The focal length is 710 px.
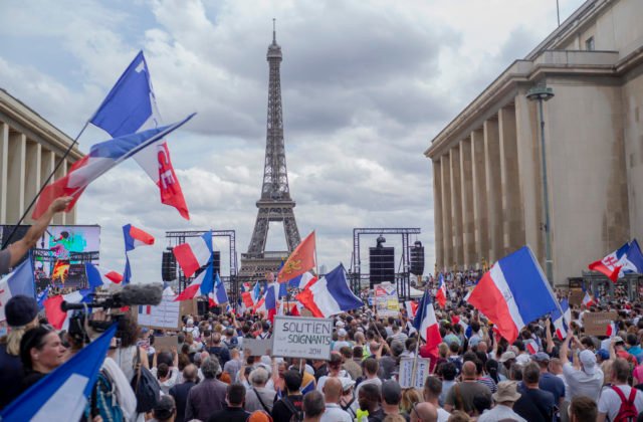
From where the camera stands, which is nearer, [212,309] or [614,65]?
[212,309]

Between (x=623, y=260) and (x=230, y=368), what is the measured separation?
1850 cm

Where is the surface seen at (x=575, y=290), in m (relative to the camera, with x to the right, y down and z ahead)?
(11.86, 3.73, 33.34)

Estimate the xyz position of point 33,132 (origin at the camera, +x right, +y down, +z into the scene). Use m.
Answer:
(-22.56, -6.18, 55.91)

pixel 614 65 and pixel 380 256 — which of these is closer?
pixel 380 256

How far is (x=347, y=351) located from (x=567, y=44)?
2139 inches

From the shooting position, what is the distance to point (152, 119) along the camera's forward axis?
865 cm

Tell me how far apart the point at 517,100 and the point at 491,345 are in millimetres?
34667

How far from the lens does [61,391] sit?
11.9 ft

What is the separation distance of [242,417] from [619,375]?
3.81 meters

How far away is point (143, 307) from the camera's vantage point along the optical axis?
13367 millimetres

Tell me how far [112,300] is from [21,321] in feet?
3.39

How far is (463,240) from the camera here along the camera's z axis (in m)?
62.9

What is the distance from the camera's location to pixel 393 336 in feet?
44.2

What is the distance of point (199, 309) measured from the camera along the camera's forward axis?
30.5 metres

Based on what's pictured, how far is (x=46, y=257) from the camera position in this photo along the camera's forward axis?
4194 centimetres

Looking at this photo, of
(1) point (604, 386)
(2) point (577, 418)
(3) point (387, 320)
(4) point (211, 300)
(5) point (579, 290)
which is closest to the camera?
(2) point (577, 418)

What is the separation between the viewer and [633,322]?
1642 centimetres

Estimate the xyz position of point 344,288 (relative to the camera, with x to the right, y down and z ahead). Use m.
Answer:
(0.46, 1.58, 14.52)

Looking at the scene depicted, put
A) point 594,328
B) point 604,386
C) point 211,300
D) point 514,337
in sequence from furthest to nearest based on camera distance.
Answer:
point 211,300, point 594,328, point 514,337, point 604,386

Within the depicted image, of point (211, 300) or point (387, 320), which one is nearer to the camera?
point (387, 320)

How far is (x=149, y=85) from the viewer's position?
343 inches

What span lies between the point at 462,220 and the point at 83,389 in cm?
6248
